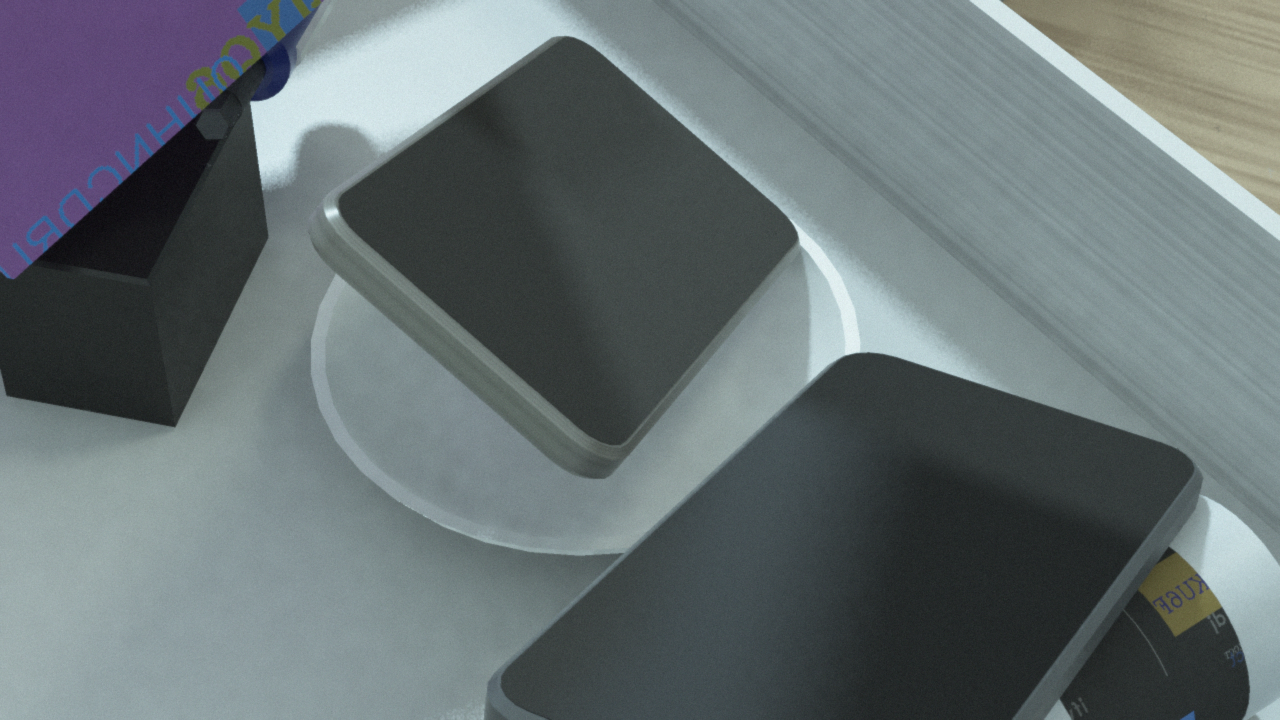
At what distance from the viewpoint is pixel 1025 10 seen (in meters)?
0.733

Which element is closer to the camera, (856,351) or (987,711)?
(987,711)

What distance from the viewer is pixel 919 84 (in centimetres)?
64.8

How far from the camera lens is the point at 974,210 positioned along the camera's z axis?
65.3 centimetres

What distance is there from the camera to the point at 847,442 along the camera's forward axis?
1.800ft

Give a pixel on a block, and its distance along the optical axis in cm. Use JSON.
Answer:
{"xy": [140, 283], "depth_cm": 60.3}

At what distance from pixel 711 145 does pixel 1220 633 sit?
0.201 metres

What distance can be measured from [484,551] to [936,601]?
0.445ft

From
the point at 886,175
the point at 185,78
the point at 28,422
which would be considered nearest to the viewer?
the point at 185,78

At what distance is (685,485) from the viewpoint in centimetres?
61.6

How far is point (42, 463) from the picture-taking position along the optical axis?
62.8 centimetres

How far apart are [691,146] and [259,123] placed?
0.122 meters

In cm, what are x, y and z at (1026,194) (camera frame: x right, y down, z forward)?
(8.2, -3.5, 63.3)

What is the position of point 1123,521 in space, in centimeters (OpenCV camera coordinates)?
(8.6, 2.9, 53.5)

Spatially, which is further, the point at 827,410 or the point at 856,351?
the point at 856,351

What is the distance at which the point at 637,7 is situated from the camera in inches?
28.75

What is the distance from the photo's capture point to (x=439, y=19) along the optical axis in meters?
0.728

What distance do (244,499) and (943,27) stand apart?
0.177 m
